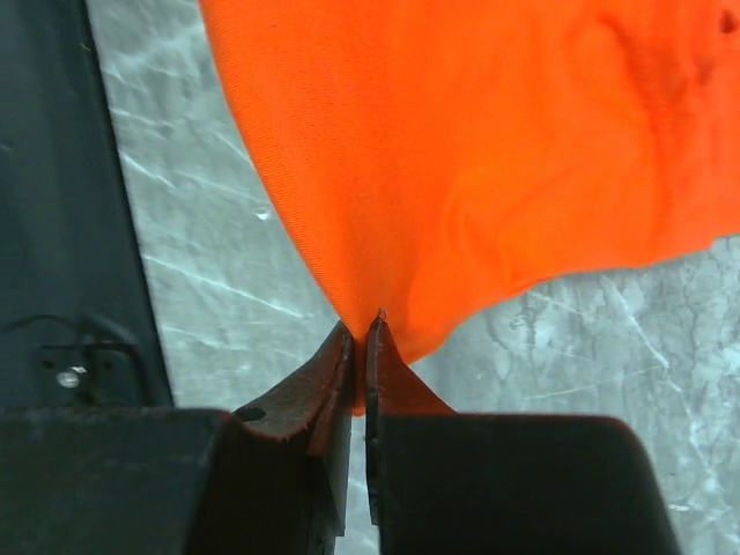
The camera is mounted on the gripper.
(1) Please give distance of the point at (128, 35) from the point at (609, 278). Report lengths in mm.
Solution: approx. 251 millimeters
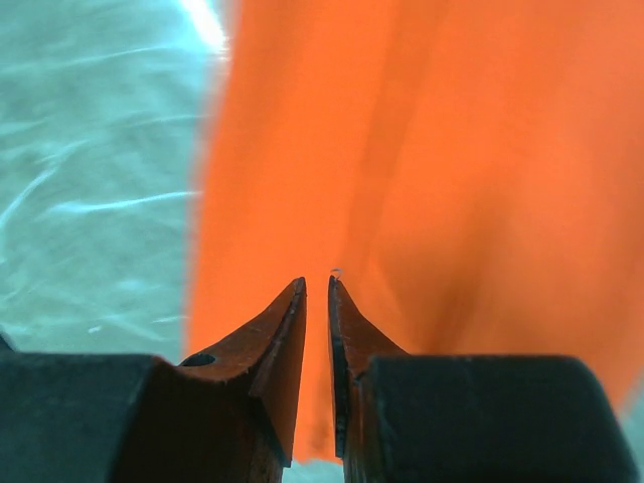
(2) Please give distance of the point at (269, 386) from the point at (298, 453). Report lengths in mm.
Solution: approx. 223 millimeters
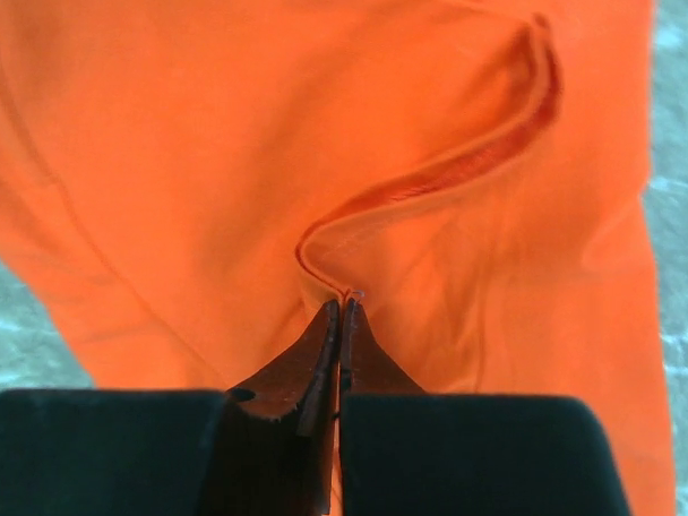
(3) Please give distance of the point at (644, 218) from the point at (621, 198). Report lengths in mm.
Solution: approx. 32 millimeters
